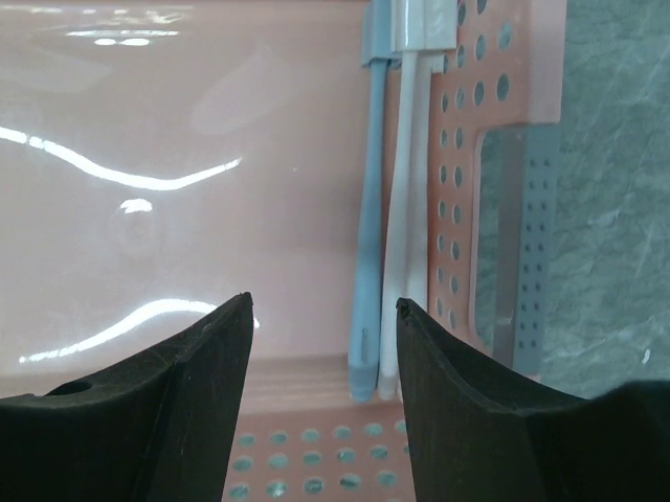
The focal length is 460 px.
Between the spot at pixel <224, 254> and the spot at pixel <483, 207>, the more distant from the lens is the spot at pixel <224, 254>.
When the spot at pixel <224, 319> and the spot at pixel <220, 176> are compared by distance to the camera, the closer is the spot at pixel <224, 319>.
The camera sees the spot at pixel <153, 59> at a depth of 19.0 cm.
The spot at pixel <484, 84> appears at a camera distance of 15.0 cm.
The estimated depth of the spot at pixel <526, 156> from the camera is 13.0 cm.
